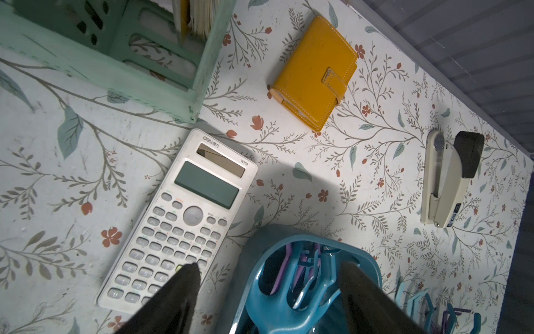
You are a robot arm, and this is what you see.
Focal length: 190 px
[request] On screen, must the stapler move down or up to reach the yellow wallet?
A: down
B: up
[reply] B
[request] As the image shows it, is the yellow wallet left or right of the stapler?
A: right
B: left
[reply] B
